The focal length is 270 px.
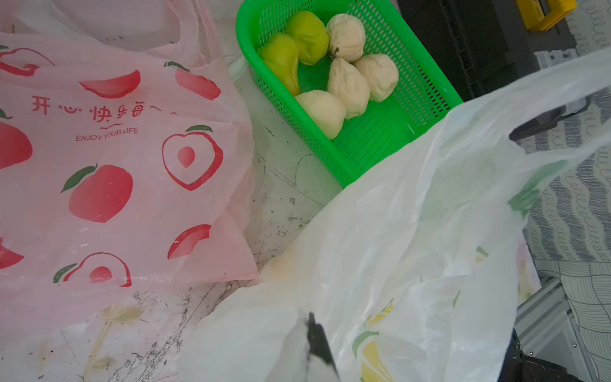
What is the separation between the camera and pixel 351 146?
47.0 cm

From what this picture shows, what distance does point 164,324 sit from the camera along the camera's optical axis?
0.33m

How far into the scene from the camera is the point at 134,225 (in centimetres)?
25.8

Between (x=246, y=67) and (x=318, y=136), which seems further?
(x=246, y=67)

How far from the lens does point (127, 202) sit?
0.26 metres

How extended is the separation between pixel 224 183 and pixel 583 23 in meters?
0.70

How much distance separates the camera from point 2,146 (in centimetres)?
23.9

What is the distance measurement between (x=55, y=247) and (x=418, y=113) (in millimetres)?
541

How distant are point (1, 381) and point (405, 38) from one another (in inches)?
25.60

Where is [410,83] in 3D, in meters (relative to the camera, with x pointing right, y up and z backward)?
(0.190, 0.182, -0.478)

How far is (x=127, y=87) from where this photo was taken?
0.945ft

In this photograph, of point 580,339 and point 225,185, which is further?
point 580,339

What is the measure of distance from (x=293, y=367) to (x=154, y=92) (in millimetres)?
307

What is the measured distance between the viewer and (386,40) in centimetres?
45.6

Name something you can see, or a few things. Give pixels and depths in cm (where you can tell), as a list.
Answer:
- pink strawberry bag (92, 166): 26.1 cm
- green mesh basket (386, 140)

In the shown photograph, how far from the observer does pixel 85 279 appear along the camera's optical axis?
23.3cm

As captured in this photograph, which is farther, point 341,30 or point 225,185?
point 341,30

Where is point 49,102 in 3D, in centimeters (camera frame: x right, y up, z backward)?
(-25.3, 8.2, -26.6)
